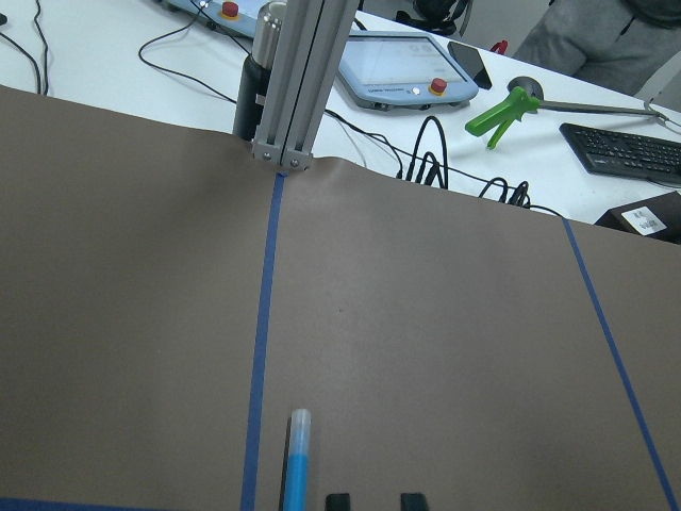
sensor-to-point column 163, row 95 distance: 75.8 centimetres
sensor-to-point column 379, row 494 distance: 38.2 centimetres
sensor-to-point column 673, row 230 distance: 82.2 centimetres
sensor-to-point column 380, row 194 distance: 60.3 centimetres
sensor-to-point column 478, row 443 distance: 43.5 centimetres
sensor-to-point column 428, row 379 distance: 46.1 centimetres
